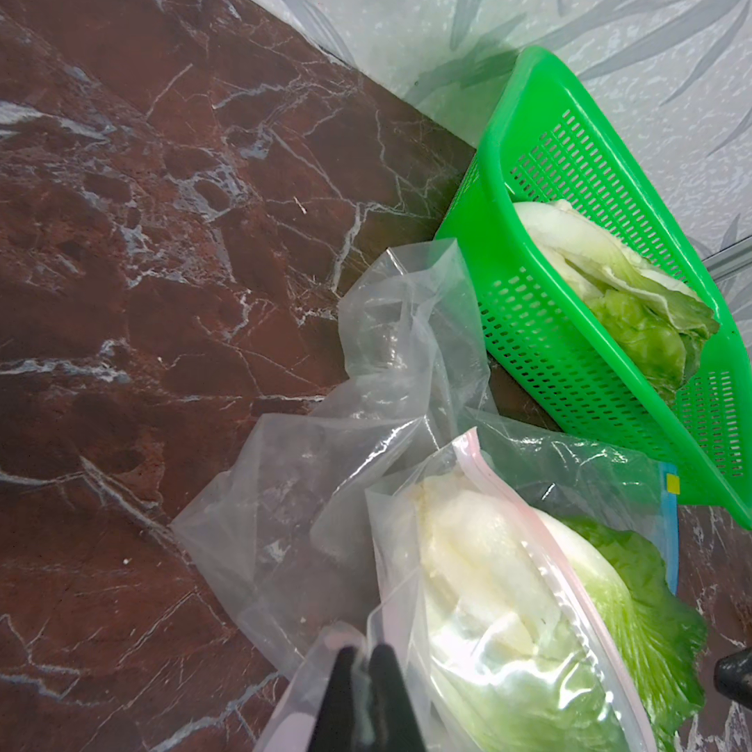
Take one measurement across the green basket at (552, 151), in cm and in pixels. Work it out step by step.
True size ≈ 32.7 cm
Edge pixels: (483, 136), (742, 525)
Size in pixels = √((742 - 483)² + (525 - 136)²) = 467 px
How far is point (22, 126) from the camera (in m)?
0.213
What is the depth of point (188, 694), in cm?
18.5
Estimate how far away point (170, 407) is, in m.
0.215
